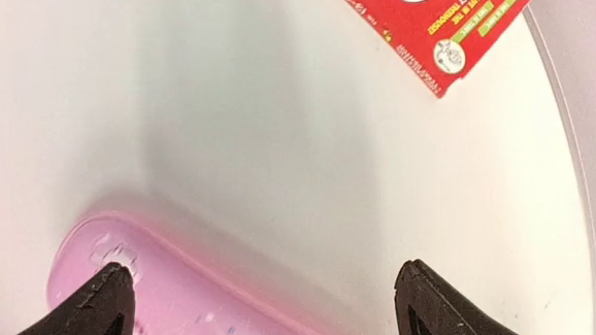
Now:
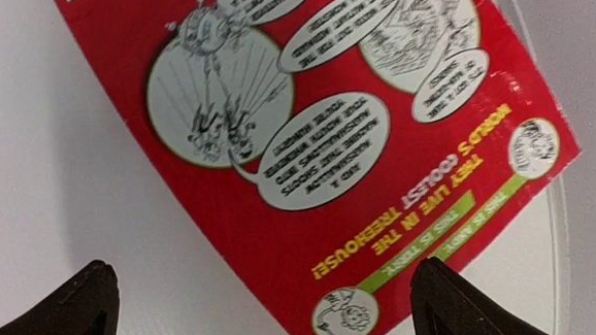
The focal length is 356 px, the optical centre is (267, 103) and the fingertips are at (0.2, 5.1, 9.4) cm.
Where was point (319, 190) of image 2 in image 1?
out of view
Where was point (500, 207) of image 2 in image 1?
[507, 10]
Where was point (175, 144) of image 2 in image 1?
out of view
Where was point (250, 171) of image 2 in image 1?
out of view
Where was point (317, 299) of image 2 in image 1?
[433, 44]
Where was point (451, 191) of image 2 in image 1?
out of view
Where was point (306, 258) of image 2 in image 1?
[423, 23]
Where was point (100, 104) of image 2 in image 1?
out of view
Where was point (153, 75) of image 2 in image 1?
out of view
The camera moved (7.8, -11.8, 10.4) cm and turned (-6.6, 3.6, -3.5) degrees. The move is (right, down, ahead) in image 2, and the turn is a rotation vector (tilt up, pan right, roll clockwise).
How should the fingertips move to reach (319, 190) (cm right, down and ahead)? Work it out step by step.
In image 1: out of view, so can't triangulate
Depth ≈ 10.7 cm
Right of the camera = (x - centre x) · depth / focal length = (319 - 267) · 10.7 / 356 = 1.6 cm
Down from the camera = (y - centre y) · depth / focal length = (190 - 103) · 10.7 / 356 = 2.6 cm
Offset = (right, down, depth) - fingertips = (1.6, 2.6, 10.7) - (0.2, 5.1, 9.4) = (1.4, -2.5, 1.3) cm
Is that point where the fingertips would close? no
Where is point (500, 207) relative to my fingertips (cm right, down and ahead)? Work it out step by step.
In image 1: (507, 10)
Lens distortion: too large to triangulate
Depth ≈ 10.5 cm
Right of the camera ≈ 8.3 cm
Down from the camera ≈ 3.7 cm
Offset = (right, down, depth) - fingertips = (8.3, 3.7, 10.5) - (0.2, 5.1, 9.4) = (8.1, -1.4, 1.1) cm
Is that point where the fingertips would close? no
